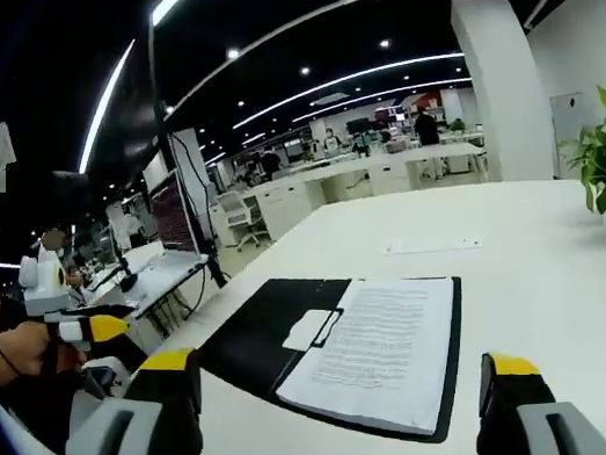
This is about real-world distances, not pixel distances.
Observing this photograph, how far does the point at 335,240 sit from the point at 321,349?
1.500 ft

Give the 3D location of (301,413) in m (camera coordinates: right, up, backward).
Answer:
(-0.010, -0.241, -0.253)

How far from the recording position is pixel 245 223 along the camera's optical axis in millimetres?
3315

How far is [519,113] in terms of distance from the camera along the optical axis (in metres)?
1.581

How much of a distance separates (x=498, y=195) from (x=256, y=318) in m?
0.895

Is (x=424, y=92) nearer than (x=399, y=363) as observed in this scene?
No

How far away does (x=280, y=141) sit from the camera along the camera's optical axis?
6.001 m

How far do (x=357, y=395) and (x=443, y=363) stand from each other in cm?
11.7

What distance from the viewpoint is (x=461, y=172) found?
3.950m

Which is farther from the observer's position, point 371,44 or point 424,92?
point 424,92

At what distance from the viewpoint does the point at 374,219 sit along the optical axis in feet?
2.762

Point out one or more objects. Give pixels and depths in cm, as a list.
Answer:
- pages (378,342): 31.6 cm

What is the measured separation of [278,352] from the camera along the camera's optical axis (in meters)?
0.383

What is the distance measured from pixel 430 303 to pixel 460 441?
0.240 meters

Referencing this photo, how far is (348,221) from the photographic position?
927 millimetres

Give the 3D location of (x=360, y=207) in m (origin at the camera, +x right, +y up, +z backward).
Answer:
(0.250, 0.090, -1.041)

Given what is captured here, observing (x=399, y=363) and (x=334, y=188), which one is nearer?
(x=399, y=363)

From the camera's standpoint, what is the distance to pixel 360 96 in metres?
5.606
